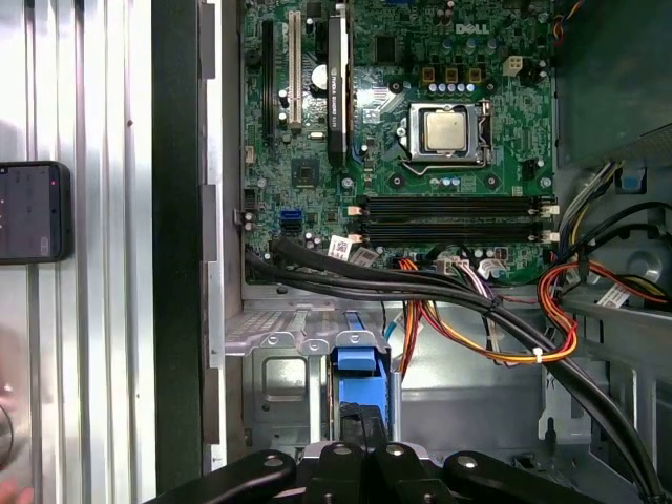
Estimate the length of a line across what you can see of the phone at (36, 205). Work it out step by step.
Real span ≈ 8.0 cm
Opposite edges: (36, 161), (36, 263)
Apparent span = 263 - 161 = 102 px
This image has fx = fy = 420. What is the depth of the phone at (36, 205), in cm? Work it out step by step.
Depth = focal length * real span / apparent span = 420 * 8.0 / 102 = 32.9 cm
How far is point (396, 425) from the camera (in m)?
0.195
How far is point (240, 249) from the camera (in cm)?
32.6
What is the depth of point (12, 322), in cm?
33.6
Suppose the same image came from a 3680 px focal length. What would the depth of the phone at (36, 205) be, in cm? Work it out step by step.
Depth = focal length * real span / apparent span = 3680 * 8.0 / 102 = 288.6 cm
